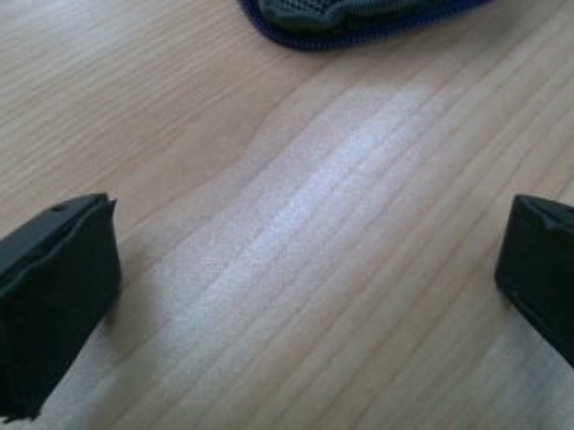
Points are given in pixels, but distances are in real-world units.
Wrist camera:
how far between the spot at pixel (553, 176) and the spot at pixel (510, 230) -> Approx. 1.6 inches
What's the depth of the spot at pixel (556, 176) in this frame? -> Approx. 4.3 inches
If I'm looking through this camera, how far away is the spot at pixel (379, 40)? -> Approx. 5.0 inches
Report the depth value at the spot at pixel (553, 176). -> Approx. 4.3 inches
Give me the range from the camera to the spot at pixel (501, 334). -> Approx. 3.6 inches
